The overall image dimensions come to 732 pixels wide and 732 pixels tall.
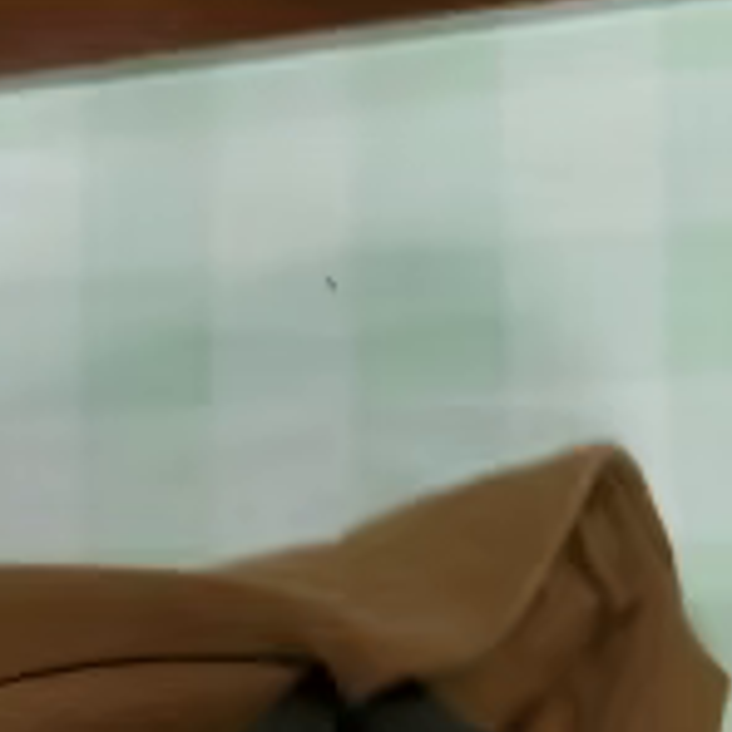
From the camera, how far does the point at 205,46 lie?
321mm

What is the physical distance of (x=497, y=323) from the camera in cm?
29.4

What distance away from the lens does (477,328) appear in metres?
0.295

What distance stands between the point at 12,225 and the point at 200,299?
63 millimetres

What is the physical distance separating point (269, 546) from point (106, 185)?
11.2cm

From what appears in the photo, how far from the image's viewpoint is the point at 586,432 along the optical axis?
0.285m

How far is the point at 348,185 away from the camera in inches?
12.07

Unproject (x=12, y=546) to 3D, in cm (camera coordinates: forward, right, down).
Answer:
(31.7, -10.0, 5.1)

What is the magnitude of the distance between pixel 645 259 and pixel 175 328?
12.6 cm

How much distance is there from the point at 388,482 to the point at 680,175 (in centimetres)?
10.5

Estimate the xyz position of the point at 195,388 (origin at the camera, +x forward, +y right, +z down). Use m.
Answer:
(0.311, -0.047, 0.006)

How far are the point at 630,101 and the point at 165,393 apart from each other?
0.143 metres

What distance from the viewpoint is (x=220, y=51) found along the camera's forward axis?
32.1 cm

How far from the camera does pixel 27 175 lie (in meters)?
0.330

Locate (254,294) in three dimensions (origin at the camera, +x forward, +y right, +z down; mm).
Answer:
(310, -30, -19)

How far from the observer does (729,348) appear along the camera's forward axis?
0.907 feet

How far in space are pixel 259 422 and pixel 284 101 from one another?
0.088 metres

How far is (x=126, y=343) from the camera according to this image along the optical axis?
1.039ft
